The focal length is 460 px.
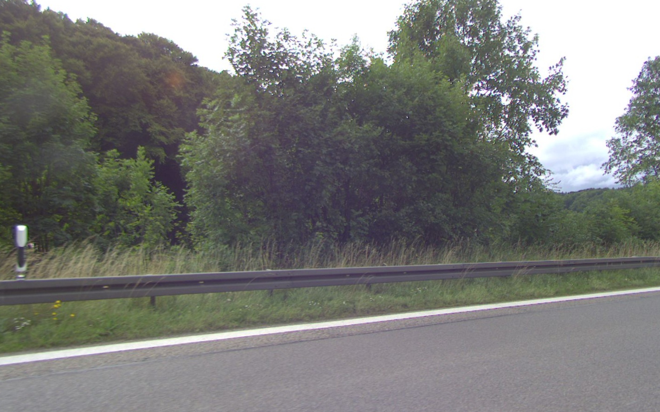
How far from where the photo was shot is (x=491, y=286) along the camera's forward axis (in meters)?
9.79

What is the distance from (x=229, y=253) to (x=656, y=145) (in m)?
53.8

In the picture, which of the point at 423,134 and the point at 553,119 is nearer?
the point at 423,134

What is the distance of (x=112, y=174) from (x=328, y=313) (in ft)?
37.6

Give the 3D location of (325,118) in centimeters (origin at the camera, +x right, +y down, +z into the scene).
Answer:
(-12, -201, 1108)

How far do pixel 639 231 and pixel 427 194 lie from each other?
11.6 meters

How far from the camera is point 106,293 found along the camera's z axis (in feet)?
19.8

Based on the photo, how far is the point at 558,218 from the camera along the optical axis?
16.7 meters

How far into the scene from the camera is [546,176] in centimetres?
1824

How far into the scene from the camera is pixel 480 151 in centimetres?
1269

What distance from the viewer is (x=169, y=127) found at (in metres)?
58.2

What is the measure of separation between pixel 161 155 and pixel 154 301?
177ft

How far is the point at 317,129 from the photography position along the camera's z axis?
10.8 meters

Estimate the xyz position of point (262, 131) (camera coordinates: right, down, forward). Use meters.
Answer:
(-1.54, -1.63, 10.42)

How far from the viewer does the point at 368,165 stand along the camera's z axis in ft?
36.5

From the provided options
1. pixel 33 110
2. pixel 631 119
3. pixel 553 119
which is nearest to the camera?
pixel 33 110

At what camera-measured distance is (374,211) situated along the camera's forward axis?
37.4 ft

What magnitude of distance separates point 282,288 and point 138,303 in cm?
251

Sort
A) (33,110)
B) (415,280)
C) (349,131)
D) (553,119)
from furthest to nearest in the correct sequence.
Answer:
(553,119)
(33,110)
(349,131)
(415,280)

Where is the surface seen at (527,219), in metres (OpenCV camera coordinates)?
(6.99, 0.48, 16.49)

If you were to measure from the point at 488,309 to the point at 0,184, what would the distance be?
12.3 m

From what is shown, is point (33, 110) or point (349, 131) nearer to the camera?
point (349, 131)

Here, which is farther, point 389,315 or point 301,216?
point 301,216
